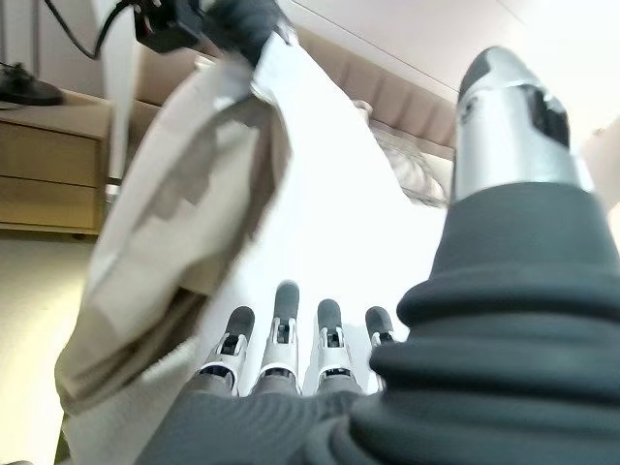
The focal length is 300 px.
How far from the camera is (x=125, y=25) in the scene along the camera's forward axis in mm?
915

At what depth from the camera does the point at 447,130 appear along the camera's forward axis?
5.044 ft

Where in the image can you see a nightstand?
(48, 165)
